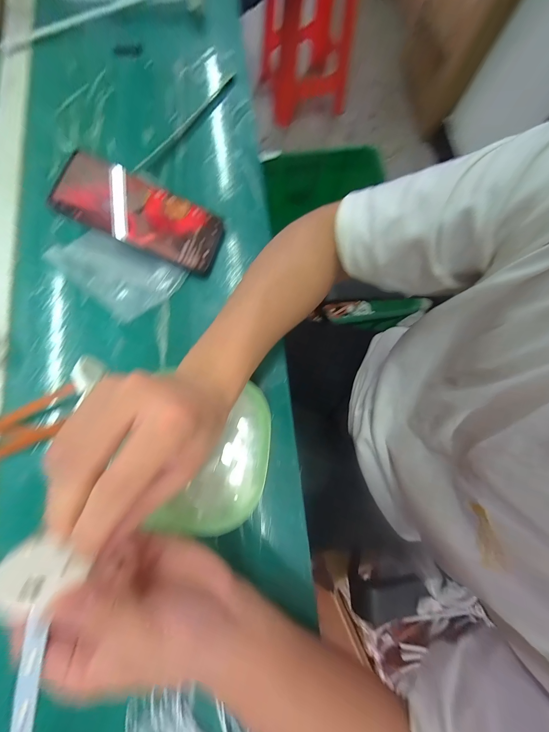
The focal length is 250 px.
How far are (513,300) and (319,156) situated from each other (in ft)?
2.938

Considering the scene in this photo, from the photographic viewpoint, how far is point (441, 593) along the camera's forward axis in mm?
385

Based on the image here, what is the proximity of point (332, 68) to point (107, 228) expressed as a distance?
198.5cm

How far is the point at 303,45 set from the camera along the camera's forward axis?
1.386 metres

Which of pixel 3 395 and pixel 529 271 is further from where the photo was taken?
pixel 3 395

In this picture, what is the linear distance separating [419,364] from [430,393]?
0.117 feet

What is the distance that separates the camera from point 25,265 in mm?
285

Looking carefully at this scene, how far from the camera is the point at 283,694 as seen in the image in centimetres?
16.2

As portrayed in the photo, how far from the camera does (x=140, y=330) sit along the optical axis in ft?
0.906

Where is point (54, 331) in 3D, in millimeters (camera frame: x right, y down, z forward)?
(-239, -37, 270)

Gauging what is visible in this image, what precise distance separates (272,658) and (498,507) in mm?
206

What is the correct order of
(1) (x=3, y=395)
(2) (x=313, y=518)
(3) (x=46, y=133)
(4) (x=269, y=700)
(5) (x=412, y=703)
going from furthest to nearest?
(2) (x=313, y=518) → (3) (x=46, y=133) → (1) (x=3, y=395) → (5) (x=412, y=703) → (4) (x=269, y=700)

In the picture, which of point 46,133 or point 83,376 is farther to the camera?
point 46,133

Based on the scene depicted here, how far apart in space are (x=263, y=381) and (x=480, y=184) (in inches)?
9.38

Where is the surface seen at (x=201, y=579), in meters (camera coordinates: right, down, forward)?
(-0.049, 0.143, 0.167)

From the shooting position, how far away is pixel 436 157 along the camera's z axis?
4.393 feet

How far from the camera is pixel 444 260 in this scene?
205 millimetres

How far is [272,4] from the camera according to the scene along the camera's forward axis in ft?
3.926

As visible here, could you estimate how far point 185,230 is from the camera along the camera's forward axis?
11.34 inches

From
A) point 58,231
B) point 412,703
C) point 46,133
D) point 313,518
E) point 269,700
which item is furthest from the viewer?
point 313,518

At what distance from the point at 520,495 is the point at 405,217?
233 mm

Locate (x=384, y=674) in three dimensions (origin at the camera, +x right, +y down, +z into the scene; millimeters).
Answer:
(340, 958, 773)

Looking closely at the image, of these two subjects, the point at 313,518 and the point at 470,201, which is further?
the point at 313,518
